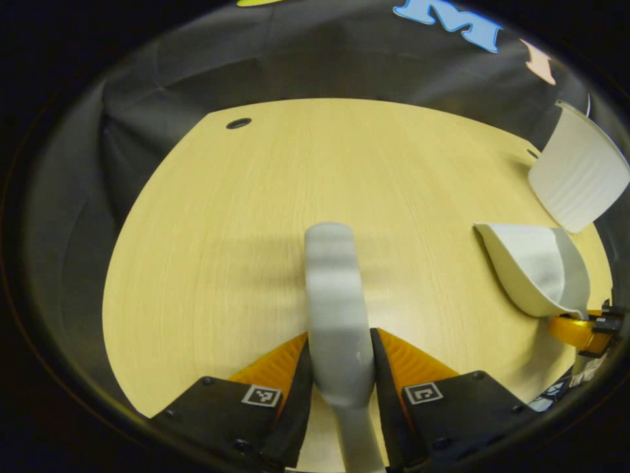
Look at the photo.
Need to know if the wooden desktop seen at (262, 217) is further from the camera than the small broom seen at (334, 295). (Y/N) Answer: Y.
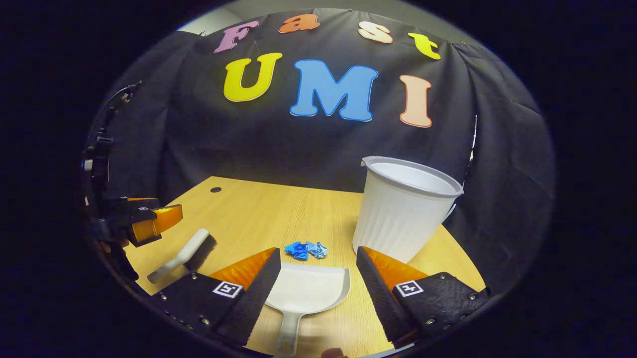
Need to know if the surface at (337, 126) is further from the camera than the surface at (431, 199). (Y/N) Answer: Y.
